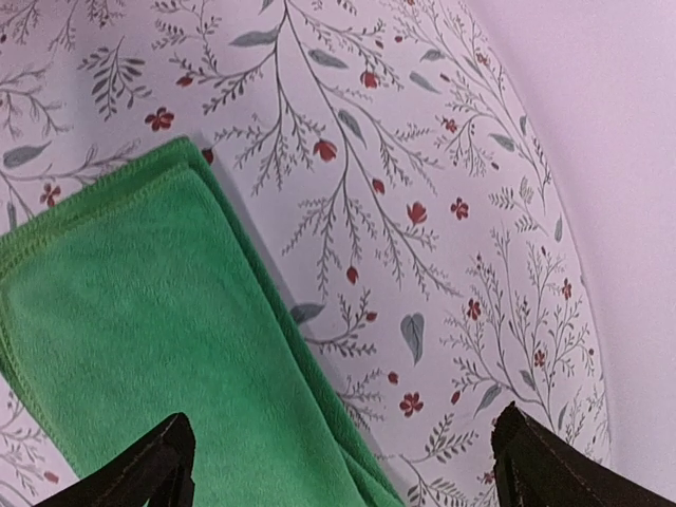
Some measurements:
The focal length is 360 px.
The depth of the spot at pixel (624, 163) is 10.0 in.
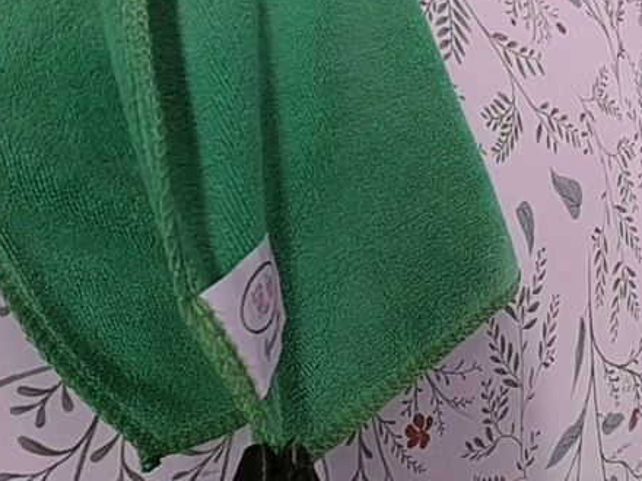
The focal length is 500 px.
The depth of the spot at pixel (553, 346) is 8.6 in.
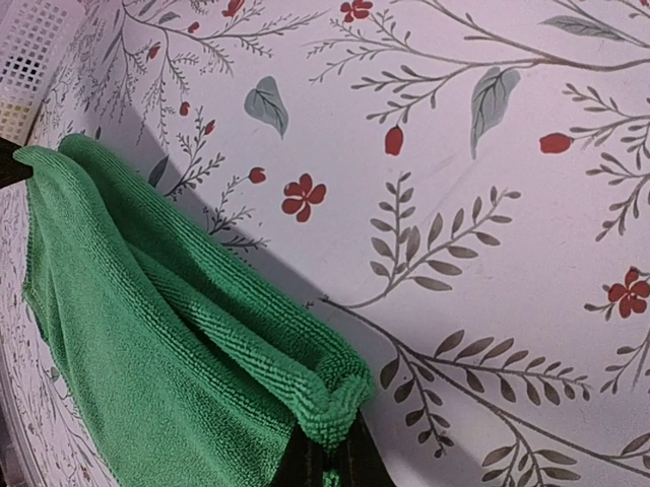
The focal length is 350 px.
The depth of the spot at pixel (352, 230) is 4.3 in.
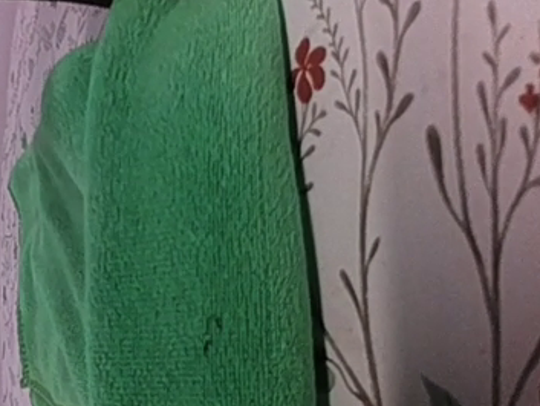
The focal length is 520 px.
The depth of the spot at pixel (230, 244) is 4.0 in.
